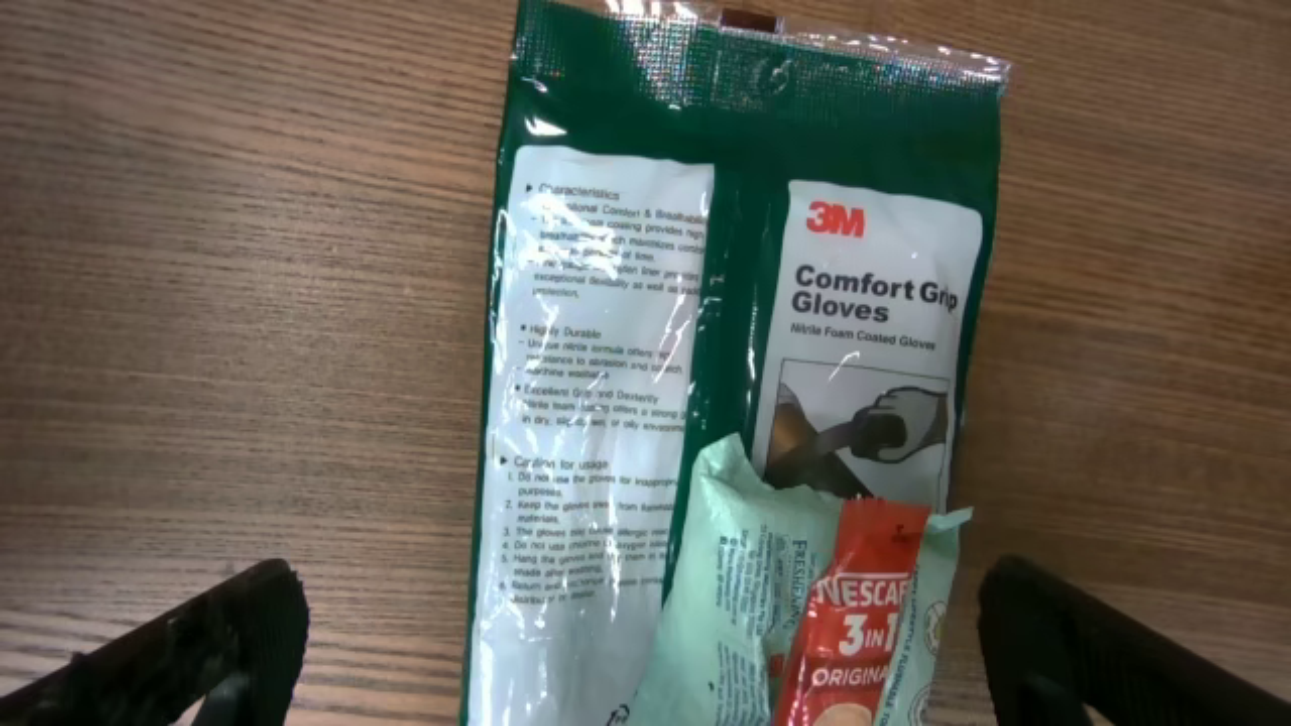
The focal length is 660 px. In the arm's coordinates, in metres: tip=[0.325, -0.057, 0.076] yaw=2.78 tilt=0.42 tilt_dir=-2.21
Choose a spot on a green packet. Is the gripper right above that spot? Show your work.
Green packet: at (751, 154)
Where the gripper would land: (607, 481)
Offset right in the image ≈ 0.037 m
Offset up in the image ≈ 0.086 m
Image right, in the arm's axes = (cos(yaw), sin(yaw)) = (cos(2.78), sin(2.78)) = (-0.935, 0.354)
Image up, in the arm's axes = (-sin(yaw), cos(yaw)) = (-0.354, -0.935)
Move = offset right × image right + offset up × image up = 0.037 × (-0.935, 0.354) + 0.086 × (-0.354, -0.935) = (-0.065, -0.067) m
Target = tip + move = (0.325, -0.057) + (-0.065, -0.067) = (0.260, -0.124) m
Length of the move = √((-0.065)² + (-0.067)²) = 0.093 m
Lined up (within 0.02 m)? 0.093 ≥ 0.02, so no
